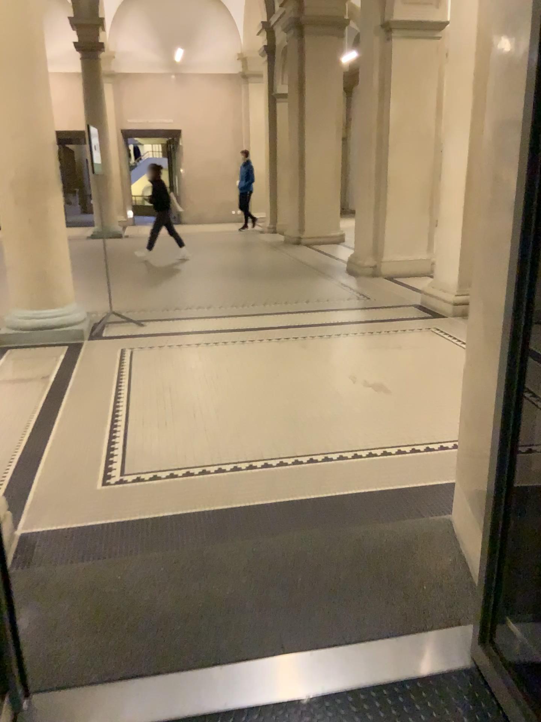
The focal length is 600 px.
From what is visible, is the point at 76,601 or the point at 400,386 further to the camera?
the point at 400,386

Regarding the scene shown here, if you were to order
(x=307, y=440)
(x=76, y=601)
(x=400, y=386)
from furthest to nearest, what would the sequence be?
(x=400, y=386) > (x=307, y=440) > (x=76, y=601)

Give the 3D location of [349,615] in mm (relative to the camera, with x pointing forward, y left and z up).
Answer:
(2008, -267, -872)

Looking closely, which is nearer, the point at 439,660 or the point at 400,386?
the point at 439,660

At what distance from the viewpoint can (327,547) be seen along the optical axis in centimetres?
239

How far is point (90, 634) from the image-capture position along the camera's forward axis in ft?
6.31

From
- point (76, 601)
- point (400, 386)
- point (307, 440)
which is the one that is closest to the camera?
point (76, 601)

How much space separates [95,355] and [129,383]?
0.82 m

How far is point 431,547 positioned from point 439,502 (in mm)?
379

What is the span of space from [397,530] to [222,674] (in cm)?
101

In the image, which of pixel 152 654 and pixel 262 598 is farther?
pixel 262 598

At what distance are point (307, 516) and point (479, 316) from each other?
116cm

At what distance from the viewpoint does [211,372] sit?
4504mm

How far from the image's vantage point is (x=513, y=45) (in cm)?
172

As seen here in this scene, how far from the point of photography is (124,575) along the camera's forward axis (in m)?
2.22

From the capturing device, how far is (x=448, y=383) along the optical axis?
410 centimetres

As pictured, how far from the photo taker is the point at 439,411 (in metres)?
3.70

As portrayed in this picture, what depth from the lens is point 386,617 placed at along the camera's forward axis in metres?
1.99

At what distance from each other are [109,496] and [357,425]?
148cm

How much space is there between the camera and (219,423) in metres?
3.58

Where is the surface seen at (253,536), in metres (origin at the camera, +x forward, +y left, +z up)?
(2.48, 0.06, -0.75)

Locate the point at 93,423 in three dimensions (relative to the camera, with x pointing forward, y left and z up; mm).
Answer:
(3584, 1049, -416)

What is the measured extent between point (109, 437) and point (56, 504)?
2.45ft
